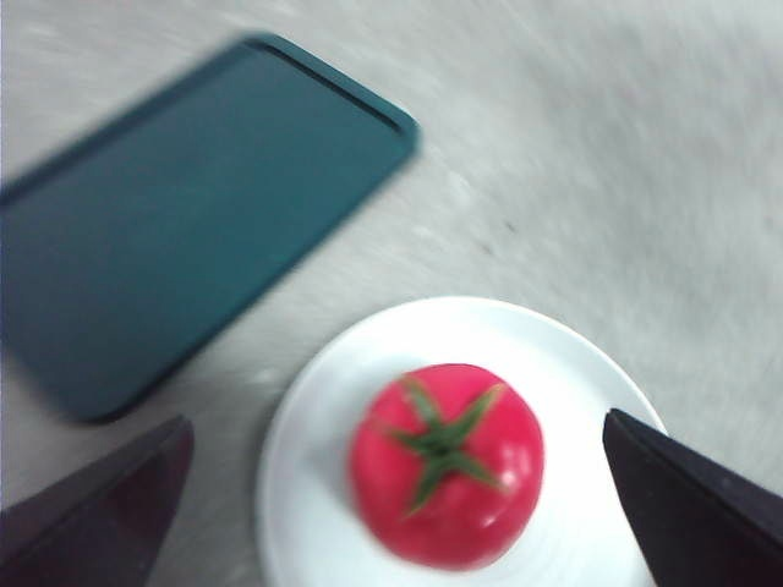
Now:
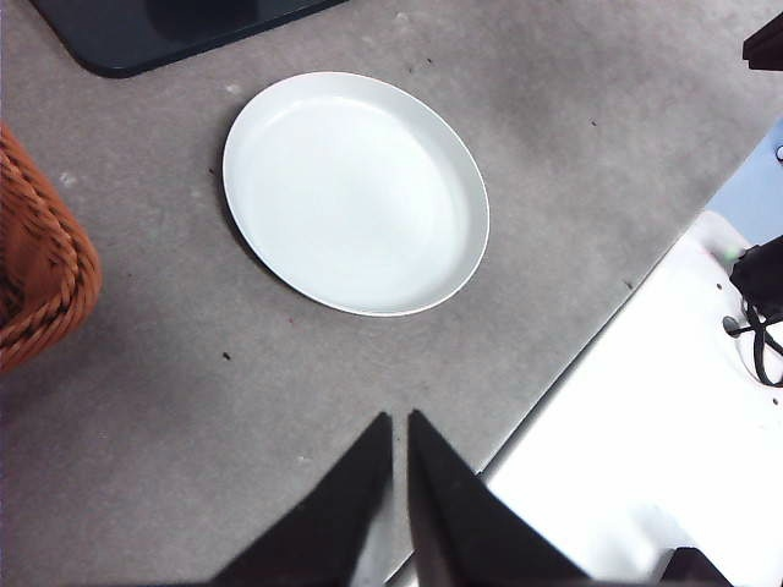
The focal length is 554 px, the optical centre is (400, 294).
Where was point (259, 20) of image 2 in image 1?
[279, 265]
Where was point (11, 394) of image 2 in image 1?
out of view
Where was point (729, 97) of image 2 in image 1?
out of view
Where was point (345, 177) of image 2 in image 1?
hidden
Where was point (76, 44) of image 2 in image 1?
[50, 399]
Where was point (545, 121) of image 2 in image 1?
[698, 251]
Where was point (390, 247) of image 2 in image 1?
[537, 566]
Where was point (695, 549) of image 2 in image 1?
out of view
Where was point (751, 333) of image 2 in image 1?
out of view
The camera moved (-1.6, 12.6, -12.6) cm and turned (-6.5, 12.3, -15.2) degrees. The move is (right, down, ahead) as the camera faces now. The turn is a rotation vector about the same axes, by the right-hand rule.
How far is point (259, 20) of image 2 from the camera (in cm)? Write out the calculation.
Same point in image 1: (279, 265)
Lens distortion: small
Corrected for the turn = (279, 265) rotated by (6.5, -12.3, 15.2) degrees = (166, 147)
Disparity in y = 147 - 20 = 127 px
Pixels from centre = 147 - 294 = -147 px
Depth = (focal length * move down - pixels from centre * move ahead) / disparity = (554 * 12.6 - (-147) * (-12.6)) / 127 = (6980.4 - 1852.2) / 127 = 5128.2 / 127 = 40.4 cm
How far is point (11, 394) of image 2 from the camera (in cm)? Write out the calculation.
Same point in image 1: out of view, so can't triangulate
Depth ~ 27.3 cm
